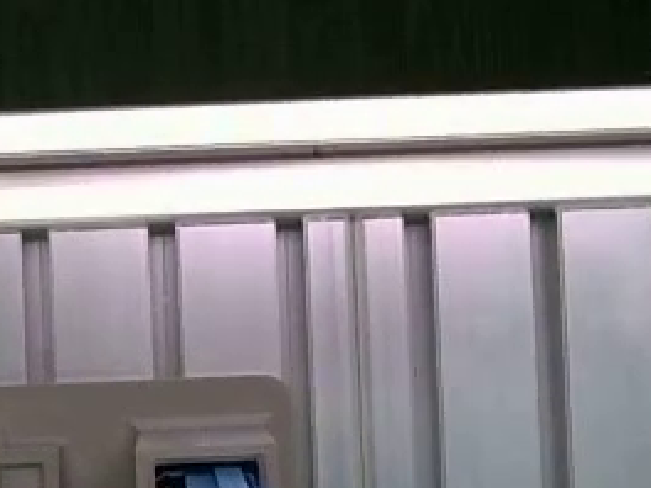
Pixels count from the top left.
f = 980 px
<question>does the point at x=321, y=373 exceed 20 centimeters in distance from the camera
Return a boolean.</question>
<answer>true</answer>
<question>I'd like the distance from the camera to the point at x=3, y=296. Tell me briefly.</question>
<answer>29.1 centimeters, roughly.</answer>
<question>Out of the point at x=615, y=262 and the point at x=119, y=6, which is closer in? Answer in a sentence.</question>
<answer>Pretty sure it's the point at x=615, y=262.</answer>
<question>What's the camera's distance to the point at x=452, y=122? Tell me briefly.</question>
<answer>Looks like 31.3 centimeters.</answer>
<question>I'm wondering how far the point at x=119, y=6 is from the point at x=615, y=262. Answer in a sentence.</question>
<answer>It's about 86.3 centimeters.</answer>
